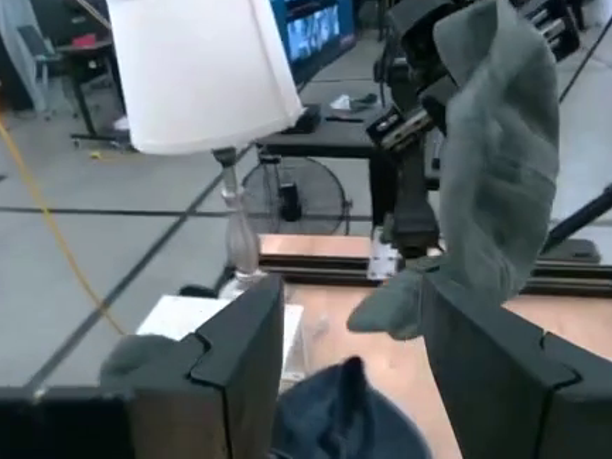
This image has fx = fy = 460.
Left or right: which way must the jaws travel to line up with the cloth at pixel <499, 148>? Format: JSON -> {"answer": "right"}
What distance along the pointing axis separates the jaws from the cloth at pixel <499, 148> (inches)? Format: JSON -> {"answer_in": 5.4}
